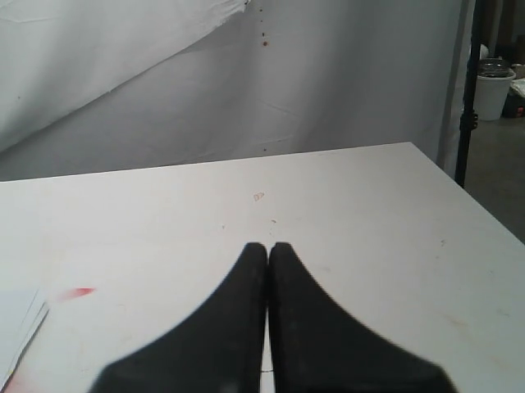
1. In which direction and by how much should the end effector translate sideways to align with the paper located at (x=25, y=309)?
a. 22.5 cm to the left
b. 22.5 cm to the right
a. 22.5 cm to the left
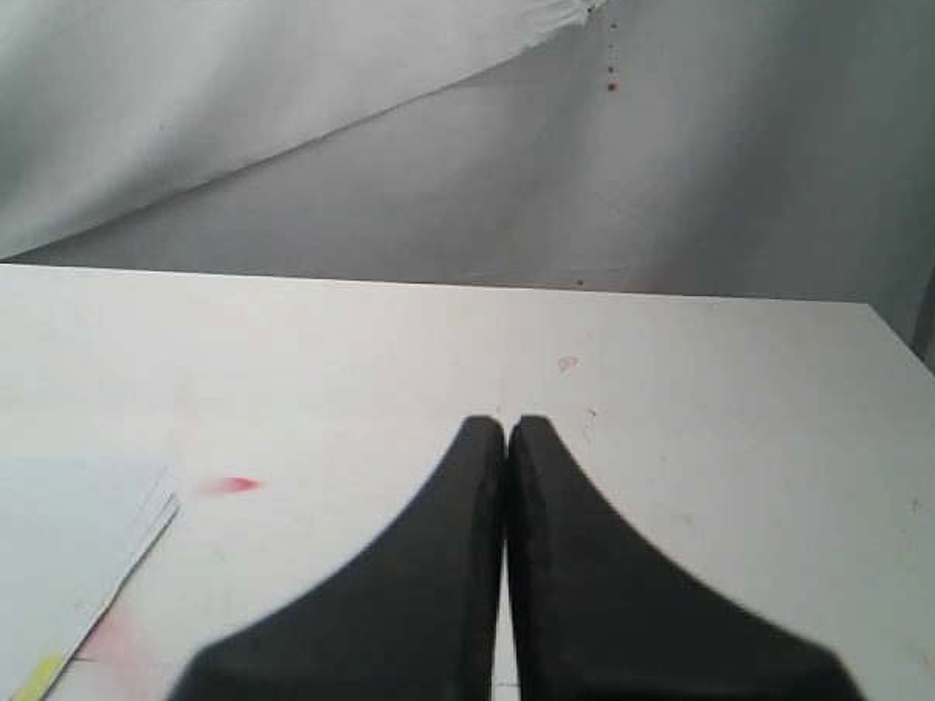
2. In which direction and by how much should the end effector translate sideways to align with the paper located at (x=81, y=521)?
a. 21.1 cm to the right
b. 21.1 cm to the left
b. 21.1 cm to the left
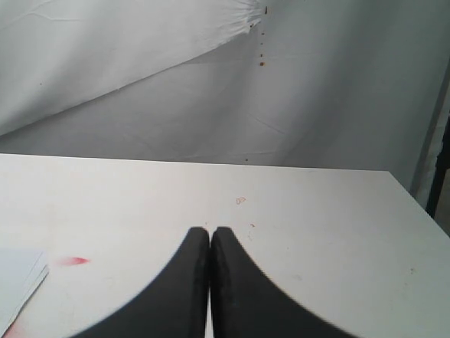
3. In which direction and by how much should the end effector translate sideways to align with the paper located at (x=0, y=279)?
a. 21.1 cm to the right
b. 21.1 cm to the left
b. 21.1 cm to the left
